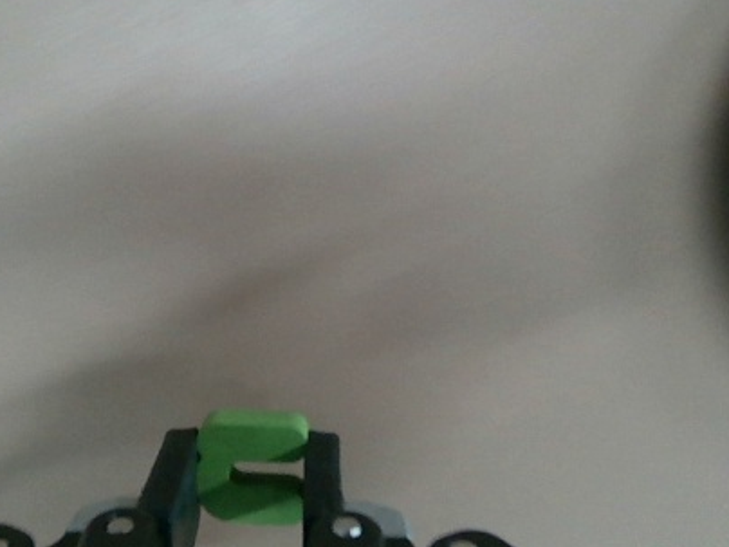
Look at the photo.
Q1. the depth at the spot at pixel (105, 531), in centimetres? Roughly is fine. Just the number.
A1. 12

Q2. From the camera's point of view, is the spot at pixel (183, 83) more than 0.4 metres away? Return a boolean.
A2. False

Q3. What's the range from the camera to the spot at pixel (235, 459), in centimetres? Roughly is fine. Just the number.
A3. 15

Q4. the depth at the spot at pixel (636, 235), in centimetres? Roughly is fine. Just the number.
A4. 23

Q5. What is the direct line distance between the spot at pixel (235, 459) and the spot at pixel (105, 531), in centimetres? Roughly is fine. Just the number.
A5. 4

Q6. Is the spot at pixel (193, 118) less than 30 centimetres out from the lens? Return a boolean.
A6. True

